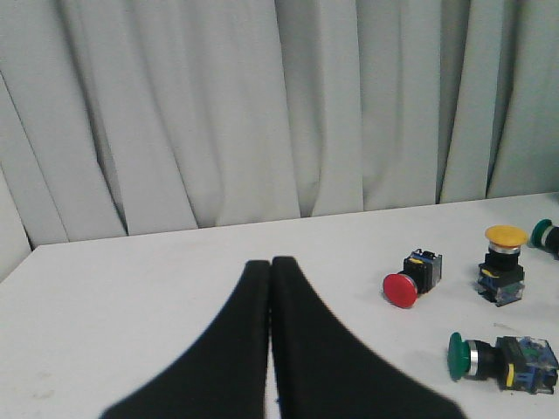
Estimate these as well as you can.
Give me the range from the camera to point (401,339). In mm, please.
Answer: 430 mm.
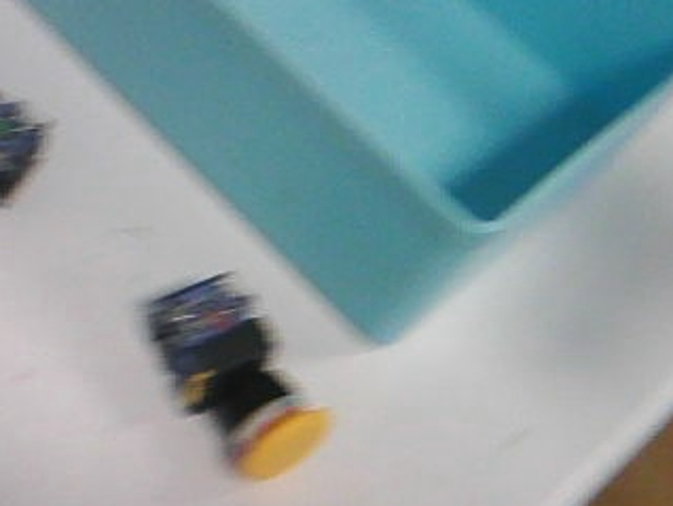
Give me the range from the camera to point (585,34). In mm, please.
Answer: 565 mm.
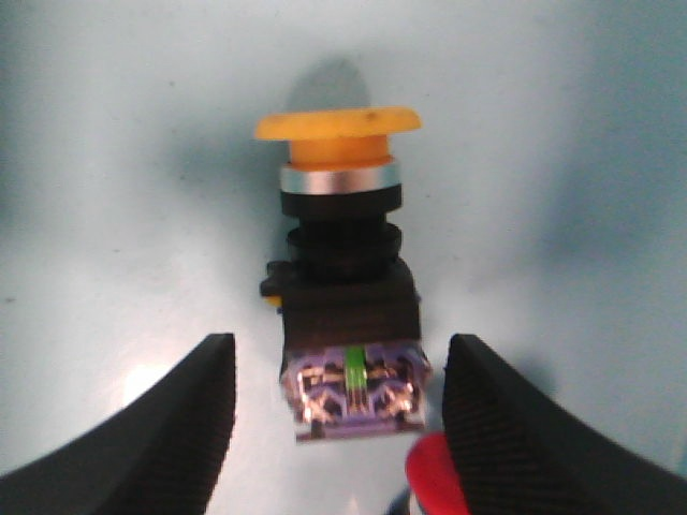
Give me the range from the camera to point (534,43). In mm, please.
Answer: 148 mm.
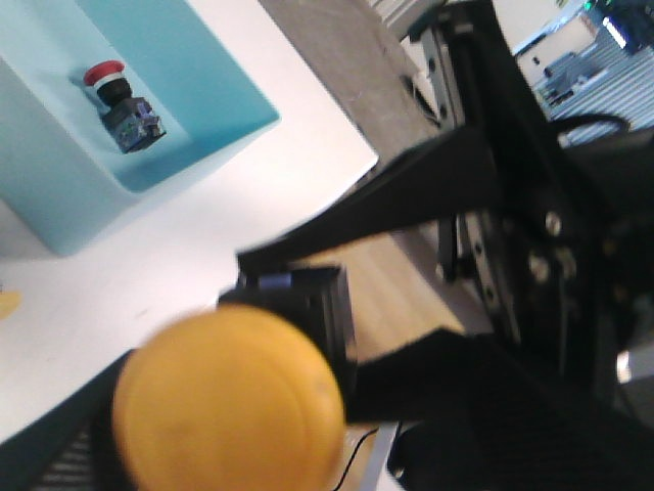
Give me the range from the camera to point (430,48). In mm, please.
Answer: 154 mm.
